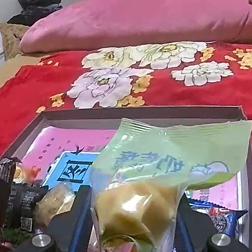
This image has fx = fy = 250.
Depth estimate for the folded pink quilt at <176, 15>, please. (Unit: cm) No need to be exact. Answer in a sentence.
The distance between the lens and the folded pink quilt at <176, 15> is 63 centimetres.
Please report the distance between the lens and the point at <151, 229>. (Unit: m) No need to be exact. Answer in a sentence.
The depth of the point at <151, 229> is 0.09 metres.
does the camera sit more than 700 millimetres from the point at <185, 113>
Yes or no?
No.
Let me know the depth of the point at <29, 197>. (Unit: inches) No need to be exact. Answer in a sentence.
From the viewpoint of this photo, the point at <29, 197> is 9 inches away.
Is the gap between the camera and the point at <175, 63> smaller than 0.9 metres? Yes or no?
Yes.
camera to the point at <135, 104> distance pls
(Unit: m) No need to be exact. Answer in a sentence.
The depth of the point at <135, 104> is 0.42 metres.
